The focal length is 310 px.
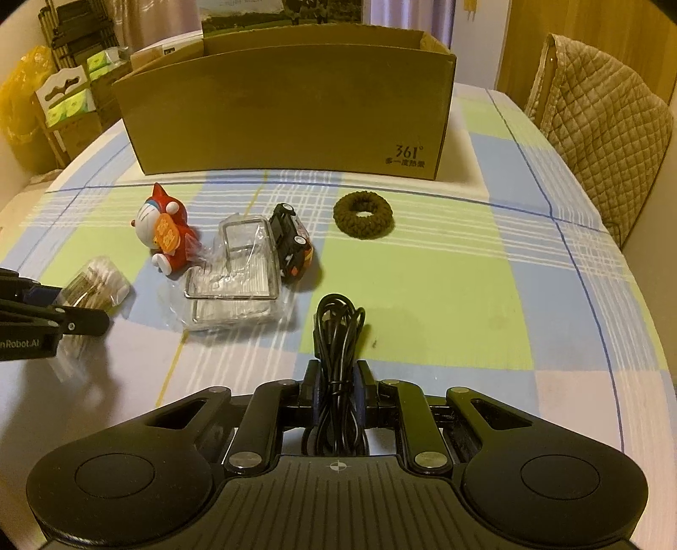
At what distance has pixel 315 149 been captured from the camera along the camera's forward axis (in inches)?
10.88

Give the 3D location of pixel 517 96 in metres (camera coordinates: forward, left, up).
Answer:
(0.513, -0.392, 0.430)

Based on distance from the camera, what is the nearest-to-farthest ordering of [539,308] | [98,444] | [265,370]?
[98,444]
[265,370]
[539,308]

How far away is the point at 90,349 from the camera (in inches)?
6.94

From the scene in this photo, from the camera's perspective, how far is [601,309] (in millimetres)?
194

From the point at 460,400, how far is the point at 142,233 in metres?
0.238

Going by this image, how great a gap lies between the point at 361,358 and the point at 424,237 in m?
0.115

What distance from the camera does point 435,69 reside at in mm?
195

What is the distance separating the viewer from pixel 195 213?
0.267 m

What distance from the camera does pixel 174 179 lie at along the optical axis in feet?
1.000

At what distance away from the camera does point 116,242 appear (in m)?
0.246

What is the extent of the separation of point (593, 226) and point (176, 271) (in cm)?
41.1

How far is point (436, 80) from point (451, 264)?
0.495 feet

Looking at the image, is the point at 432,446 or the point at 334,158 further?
the point at 334,158

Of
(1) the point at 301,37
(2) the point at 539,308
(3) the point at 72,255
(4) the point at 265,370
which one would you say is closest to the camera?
(4) the point at 265,370

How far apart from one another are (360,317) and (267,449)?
0.122 meters

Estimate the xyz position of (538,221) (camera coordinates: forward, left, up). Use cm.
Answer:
(25.8, -19.4, 6.9)

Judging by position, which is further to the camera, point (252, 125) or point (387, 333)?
point (252, 125)

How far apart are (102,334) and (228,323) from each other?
0.348 ft

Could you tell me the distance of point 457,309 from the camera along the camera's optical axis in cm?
19.9

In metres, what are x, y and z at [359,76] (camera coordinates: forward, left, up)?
(0.211, -0.017, 0.174)

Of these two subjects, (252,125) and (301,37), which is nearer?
(252,125)

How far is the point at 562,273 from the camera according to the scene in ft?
0.717
